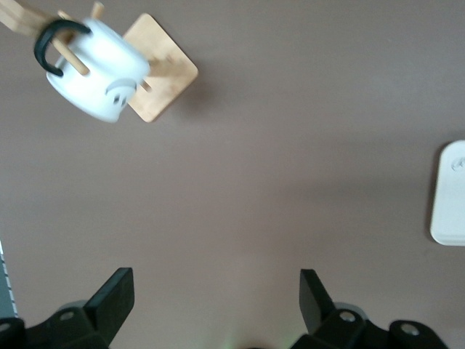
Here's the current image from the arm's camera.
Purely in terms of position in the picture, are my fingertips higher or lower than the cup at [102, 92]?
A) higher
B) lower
B

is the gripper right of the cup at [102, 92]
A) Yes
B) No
A

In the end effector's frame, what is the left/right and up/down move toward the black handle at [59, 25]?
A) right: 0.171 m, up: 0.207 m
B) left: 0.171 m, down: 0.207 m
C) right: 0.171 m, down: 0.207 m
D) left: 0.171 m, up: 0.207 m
D

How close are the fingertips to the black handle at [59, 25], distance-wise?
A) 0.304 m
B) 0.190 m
A

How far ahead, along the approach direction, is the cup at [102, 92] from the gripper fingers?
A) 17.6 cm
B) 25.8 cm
A

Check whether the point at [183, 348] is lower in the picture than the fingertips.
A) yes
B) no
A

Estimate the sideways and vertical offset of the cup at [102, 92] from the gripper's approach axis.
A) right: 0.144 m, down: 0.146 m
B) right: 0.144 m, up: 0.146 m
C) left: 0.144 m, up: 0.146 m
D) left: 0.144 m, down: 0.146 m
C

